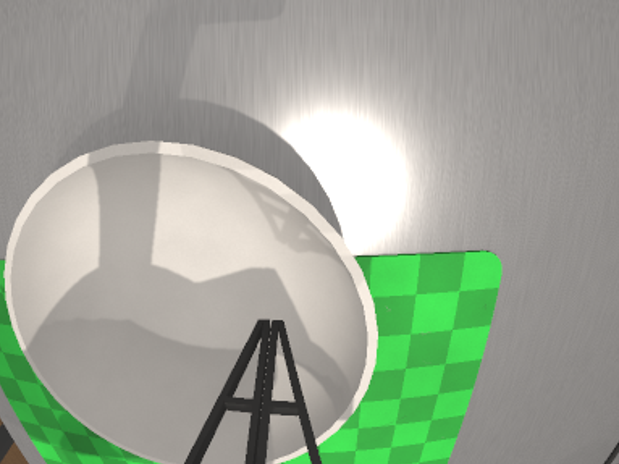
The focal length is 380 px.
The camera sees the bowl at pixel <183, 299> at a depth of 5.6 inches.
The estimated distance from pixel <128, 62> to the bowl at pixel <183, 299> is 3.7 inches.
Pixel <128, 62> appears at a camera distance of 4.6 inches.
Measured point to point, pixel <275, 167> and pixel <576, 5> are 5.8 inches apart.
